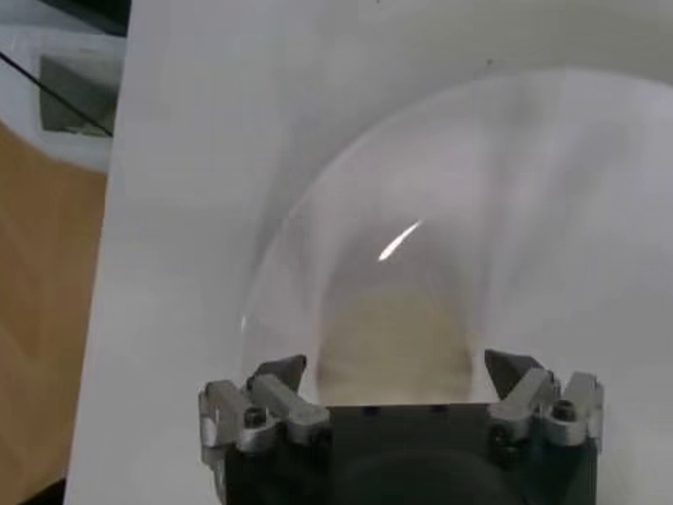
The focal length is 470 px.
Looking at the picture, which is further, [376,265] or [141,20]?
[141,20]

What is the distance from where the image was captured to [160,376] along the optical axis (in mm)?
278

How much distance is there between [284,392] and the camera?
6.90 inches

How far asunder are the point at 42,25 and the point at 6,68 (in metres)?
0.11

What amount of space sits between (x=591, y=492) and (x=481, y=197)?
14.5 cm

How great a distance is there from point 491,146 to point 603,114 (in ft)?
0.18

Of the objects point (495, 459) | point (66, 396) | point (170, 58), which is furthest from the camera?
point (66, 396)

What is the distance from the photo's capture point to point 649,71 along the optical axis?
0.23 m

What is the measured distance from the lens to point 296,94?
0.27 metres

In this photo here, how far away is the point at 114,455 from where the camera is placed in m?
0.28

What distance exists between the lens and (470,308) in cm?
24.3

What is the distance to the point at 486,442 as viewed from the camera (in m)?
0.14

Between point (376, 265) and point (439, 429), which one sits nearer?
point (439, 429)

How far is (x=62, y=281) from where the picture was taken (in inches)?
40.88

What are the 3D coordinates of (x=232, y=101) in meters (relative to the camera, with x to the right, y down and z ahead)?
(-0.057, -0.084, 0.270)

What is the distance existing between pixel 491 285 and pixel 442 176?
6.3 cm

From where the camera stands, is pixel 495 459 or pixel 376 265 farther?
pixel 376 265

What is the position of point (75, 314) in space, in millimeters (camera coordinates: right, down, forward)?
(-539, 129, 1039)

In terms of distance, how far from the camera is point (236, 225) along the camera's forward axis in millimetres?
270

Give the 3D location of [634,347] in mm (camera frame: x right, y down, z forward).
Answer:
(157, 50, 230)

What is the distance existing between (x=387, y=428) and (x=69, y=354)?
3.486 ft

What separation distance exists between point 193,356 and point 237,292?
0.145 feet

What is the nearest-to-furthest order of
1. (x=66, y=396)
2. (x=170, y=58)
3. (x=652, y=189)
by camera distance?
(x=652, y=189), (x=170, y=58), (x=66, y=396)
